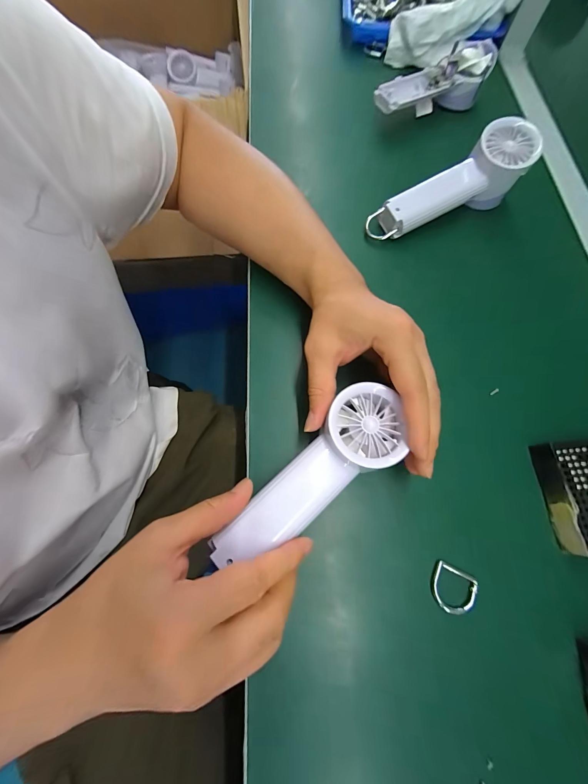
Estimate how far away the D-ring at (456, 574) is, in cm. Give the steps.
Edge pixels: (430, 578), (475, 603)
Physical size ≈ 3.9 cm
Size in pixels = √((475 - 430)² + (603 - 578)²) = 51 px
Focal length ≈ 300 px
Distance = focal length × physical size / size in pixels = 300 × 3.9 / 51 = 22.9 cm
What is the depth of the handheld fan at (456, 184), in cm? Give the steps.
Edge pixels: (379, 241), (534, 125)
Physical size ≈ 21.1 cm
Size in pixels = √((534 - 379)² + (241 - 125)²) = 194 px
Distance = focal length × physical size / size in pixels = 300 × 21.1 / 194 = 32.6 cm
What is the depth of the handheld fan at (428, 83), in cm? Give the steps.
Edge pixels: (379, 110), (496, 47)
Physical size ≈ 17.8 cm
Size in pixels = √((496 - 379)² + (110 - 47)²) = 133 px
Distance = focal length × physical size / size in pixels = 300 × 17.8 / 133 = 40.2 cm
